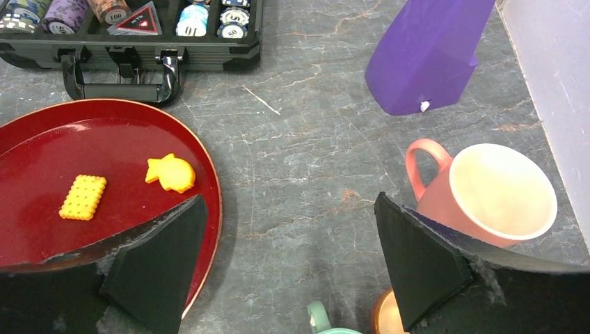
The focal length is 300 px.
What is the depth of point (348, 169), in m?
0.351
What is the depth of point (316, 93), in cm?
40.1
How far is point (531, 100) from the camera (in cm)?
43.9
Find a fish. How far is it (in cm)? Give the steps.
Pixel: (170, 170)
Opposite edges: (168, 190), (174, 154)
Size in the image = √((174 − 168)² + (190 − 154)²) = 36 px
Actual size ≈ 4.0 cm
Depth = focal length × actual size / size in the image = 300 × 4.0 / 36 = 33.3 cm
